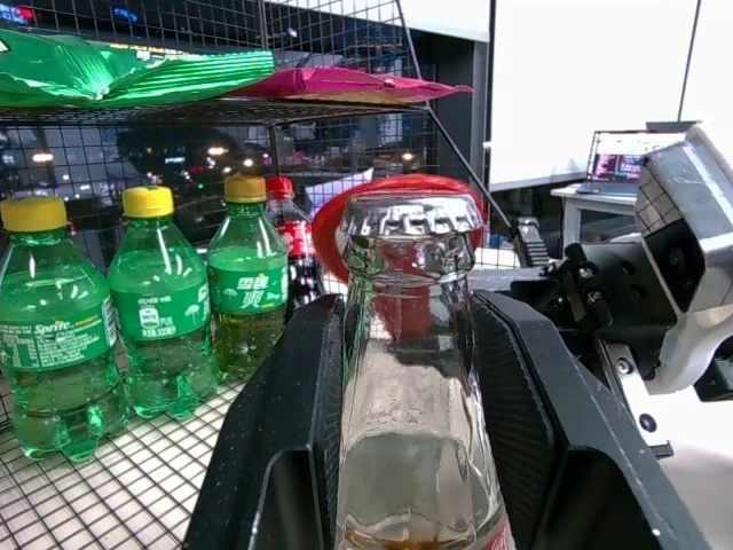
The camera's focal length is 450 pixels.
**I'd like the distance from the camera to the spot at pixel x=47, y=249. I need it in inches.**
10.2 in

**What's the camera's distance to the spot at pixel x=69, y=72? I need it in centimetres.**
13.7 cm

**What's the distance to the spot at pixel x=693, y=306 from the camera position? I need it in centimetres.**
14.5 cm

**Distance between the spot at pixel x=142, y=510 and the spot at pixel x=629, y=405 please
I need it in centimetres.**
24.1 cm

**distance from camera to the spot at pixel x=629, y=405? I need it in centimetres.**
14.9 cm

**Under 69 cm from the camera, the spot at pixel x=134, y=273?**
yes

